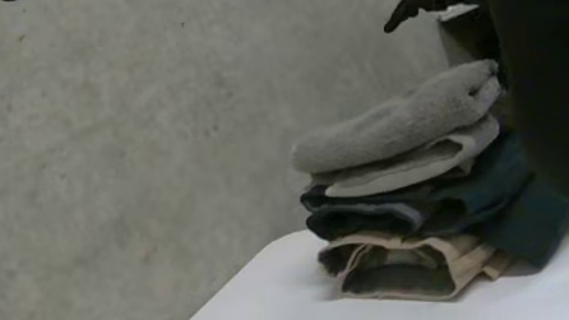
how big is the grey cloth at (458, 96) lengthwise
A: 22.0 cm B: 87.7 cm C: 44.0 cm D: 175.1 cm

A: 22.0 cm

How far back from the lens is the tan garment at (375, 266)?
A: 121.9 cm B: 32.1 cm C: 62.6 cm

C: 62.6 cm

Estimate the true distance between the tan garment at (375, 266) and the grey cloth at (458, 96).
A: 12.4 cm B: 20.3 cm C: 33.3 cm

B: 20.3 cm

